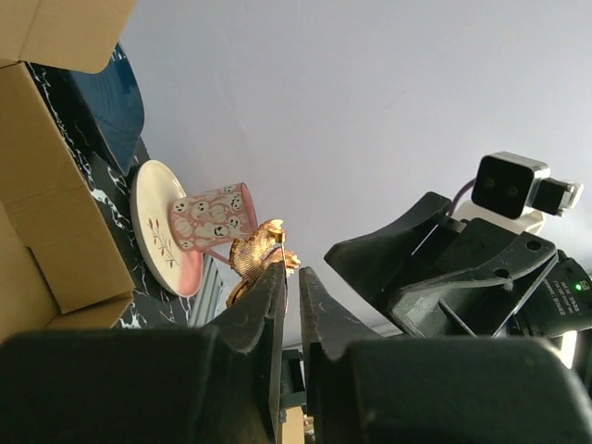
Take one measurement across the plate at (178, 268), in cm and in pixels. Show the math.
Physical span ≈ 19.7 cm
Edges: (146, 163), (183, 296)
Span in the image = √((183 − 146)² + (296 − 163)²) = 138 px
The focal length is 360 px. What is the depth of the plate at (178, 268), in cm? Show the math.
Depth = focal length × physical span / span in the image = 360 × 19.7 / 138 = 51.4 cm
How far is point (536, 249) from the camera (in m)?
0.228
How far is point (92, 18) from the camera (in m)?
0.252
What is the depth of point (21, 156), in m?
0.255
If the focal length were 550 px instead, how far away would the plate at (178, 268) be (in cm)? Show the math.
Depth = focal length × physical span / span in the image = 550 × 19.7 / 138 = 78.5 cm
